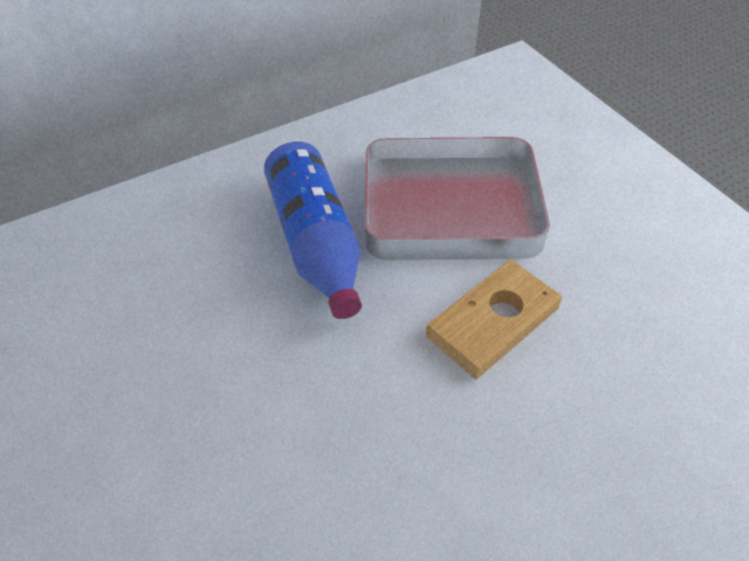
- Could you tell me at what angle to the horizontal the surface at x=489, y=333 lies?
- About 0 degrees.
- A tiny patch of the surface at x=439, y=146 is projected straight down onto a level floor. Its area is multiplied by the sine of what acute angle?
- About 0 degrees.
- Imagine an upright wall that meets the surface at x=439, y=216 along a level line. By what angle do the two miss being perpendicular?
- About 0 degrees.
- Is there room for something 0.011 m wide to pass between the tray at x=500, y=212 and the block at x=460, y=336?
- Yes.
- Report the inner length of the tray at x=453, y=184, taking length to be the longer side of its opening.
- About 0.189 m.
